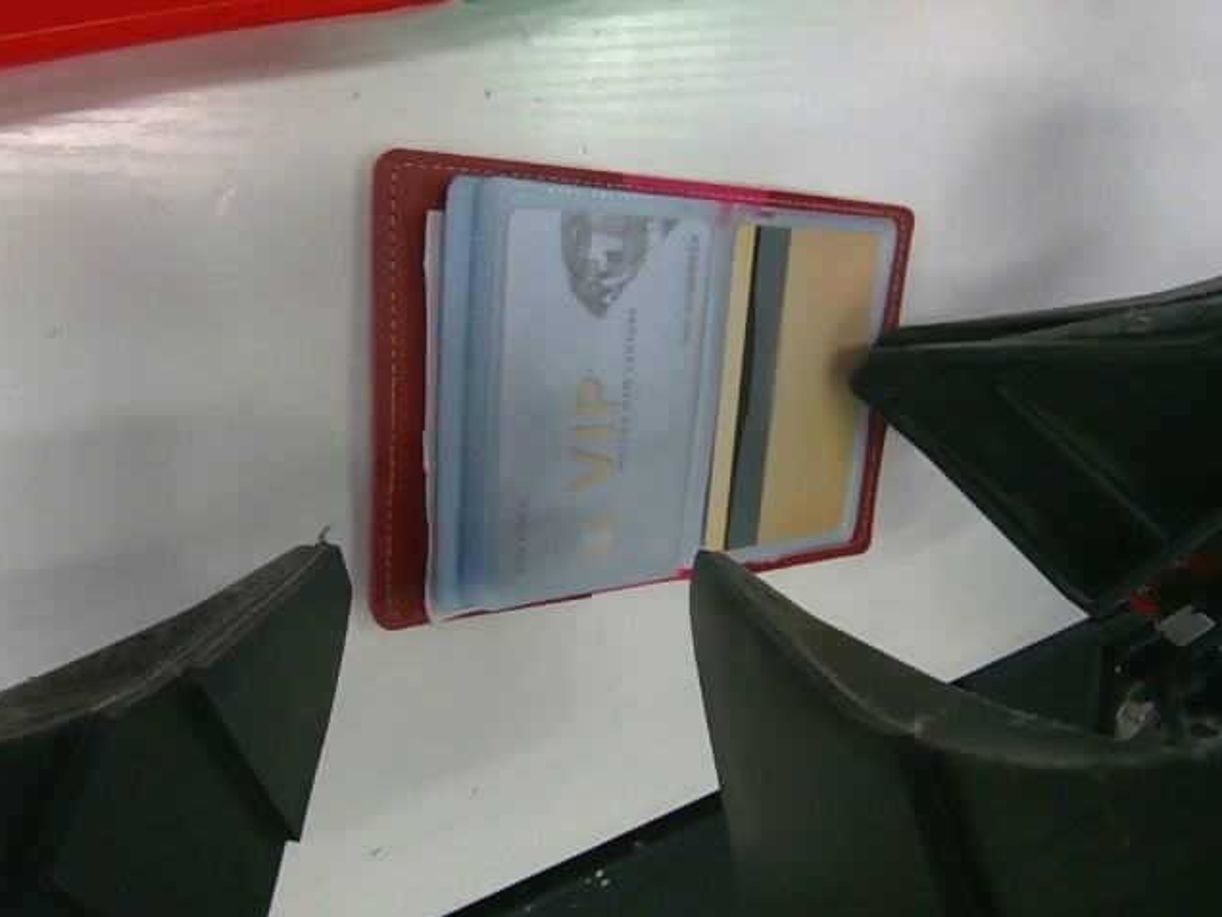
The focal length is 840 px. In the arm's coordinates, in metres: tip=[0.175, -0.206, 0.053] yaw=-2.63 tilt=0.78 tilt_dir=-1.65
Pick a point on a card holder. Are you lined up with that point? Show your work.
Card holder: at (742, 491)
Spot straight below the gripper: (438, 506)
Gap right in the picture ≈ 0.087 m
Gap up in the picture ≈ -0.009 m
Picture right, in the arm's axes = (cos(yaw), sin(yaw)) = (cos(-2.63), sin(-2.63)) = (-0.872, -0.490)
Picture up, in the arm's axes = (-sin(yaw), cos(yaw)) = (0.490, -0.872)
Move = gap right * picture right + gap up * picture up = 0.087 * (-0.872, -0.490) + (-0.009) * (0.490, -0.872) = (-0.080, -0.035) m
Target = tip + move = (0.175, -0.206) + (-0.080, -0.035) = (0.095, -0.241) m
Distance to move = sqrt((-0.080)^2 + (-0.035)^2) = 0.087 m
Lined up (within 0.02 m)? 0.087 >= 0.02, so no
